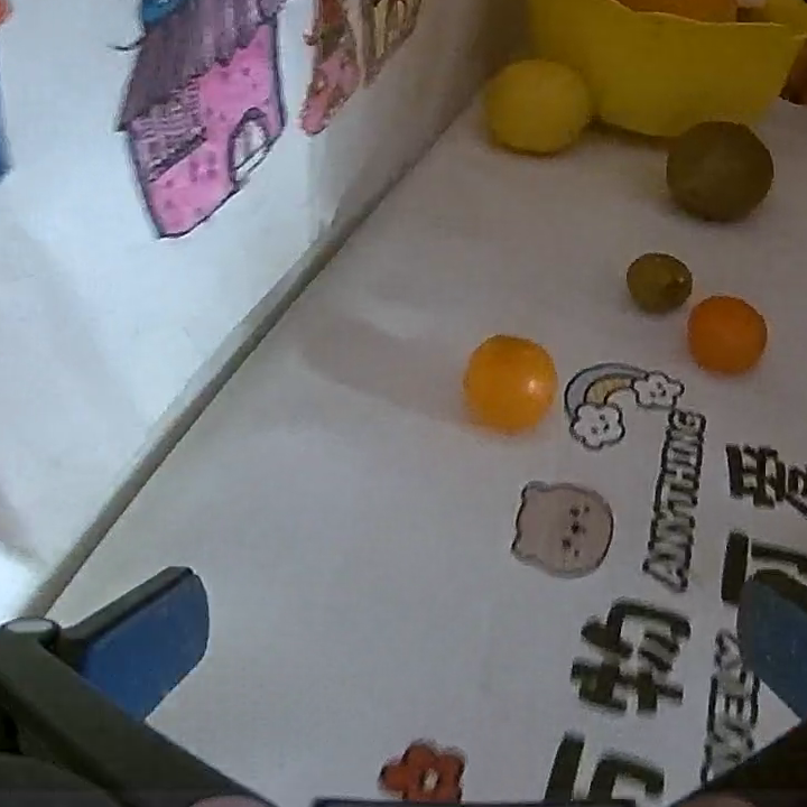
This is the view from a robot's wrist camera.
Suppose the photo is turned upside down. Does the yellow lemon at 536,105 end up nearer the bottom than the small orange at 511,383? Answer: yes
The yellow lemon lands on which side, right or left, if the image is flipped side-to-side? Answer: left
